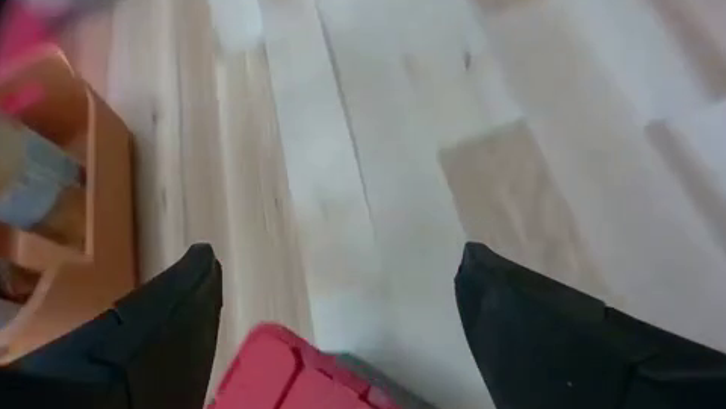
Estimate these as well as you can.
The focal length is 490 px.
Input: How far is the orange tray at (86, 271) beyond where the jaws currently end, along the gripper axis (centimetres)? Digits only.
Output: 14.1
Input: Sideways move to line up with the orange tray at (86, 271), please. In centimetres, please. Digits only. Use signs: + is right.
Output: -12.4
